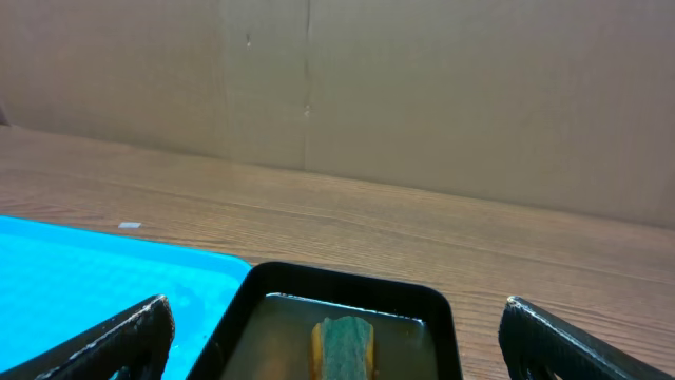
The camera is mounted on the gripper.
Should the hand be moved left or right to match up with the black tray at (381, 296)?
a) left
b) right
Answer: b) right
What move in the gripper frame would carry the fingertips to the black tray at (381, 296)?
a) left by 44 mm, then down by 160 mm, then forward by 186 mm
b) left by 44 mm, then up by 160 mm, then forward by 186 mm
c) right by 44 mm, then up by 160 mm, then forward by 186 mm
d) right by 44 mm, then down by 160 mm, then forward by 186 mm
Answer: d) right by 44 mm, then down by 160 mm, then forward by 186 mm
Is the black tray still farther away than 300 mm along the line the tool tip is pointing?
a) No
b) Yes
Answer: a) No
